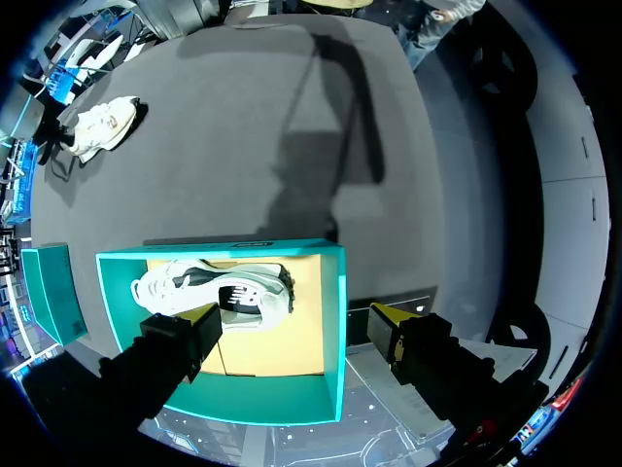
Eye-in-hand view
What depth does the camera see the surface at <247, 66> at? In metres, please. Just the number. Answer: 0.329
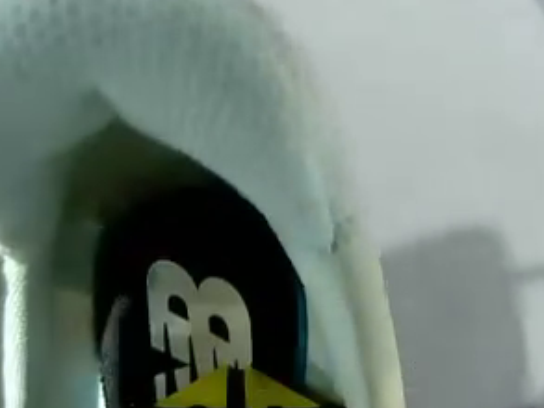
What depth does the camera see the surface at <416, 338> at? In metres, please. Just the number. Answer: 0.146
